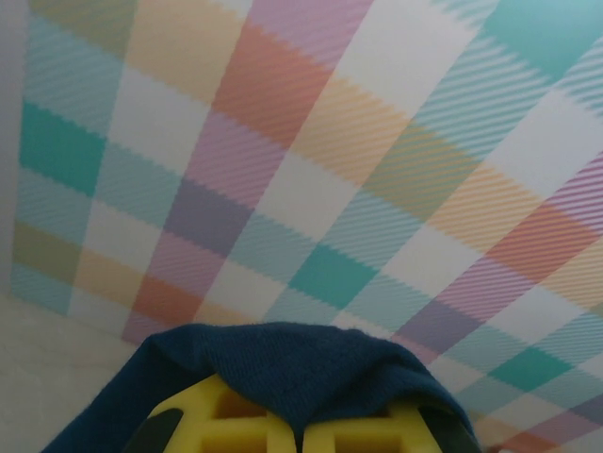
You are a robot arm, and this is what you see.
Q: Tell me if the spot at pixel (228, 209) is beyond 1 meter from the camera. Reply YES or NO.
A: NO.
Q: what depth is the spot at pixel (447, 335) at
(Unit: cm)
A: About 52.4 centimeters.
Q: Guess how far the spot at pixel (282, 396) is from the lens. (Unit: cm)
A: About 6.5 centimeters.
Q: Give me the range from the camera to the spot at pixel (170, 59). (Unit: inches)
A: About 13.3 inches.
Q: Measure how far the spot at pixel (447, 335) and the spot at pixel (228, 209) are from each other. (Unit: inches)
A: About 14.0 inches.
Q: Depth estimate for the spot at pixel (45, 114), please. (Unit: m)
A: About 0.381 meters.
